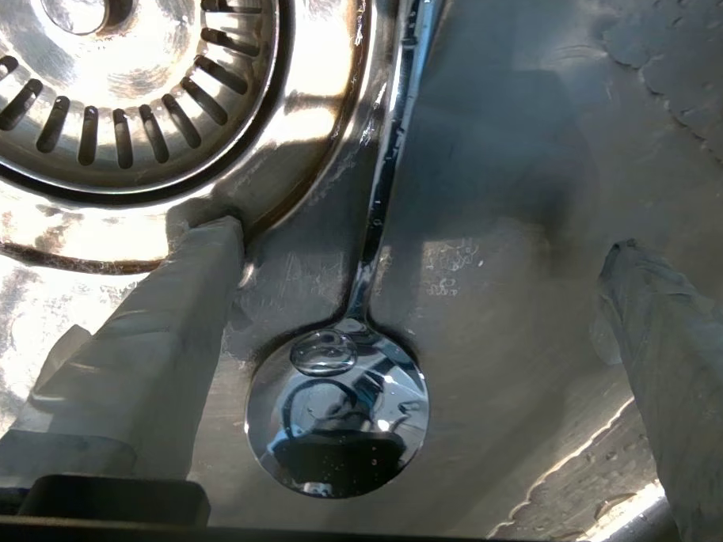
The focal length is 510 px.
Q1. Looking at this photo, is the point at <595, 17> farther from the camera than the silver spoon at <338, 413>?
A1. No.

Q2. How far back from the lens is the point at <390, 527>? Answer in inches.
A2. 7.6 in.

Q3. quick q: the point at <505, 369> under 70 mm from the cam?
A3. No.

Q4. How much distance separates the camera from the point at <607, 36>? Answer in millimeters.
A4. 118 mm.

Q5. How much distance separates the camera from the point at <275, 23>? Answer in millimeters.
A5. 114 mm.

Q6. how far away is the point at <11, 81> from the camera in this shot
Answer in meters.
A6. 0.117 m.

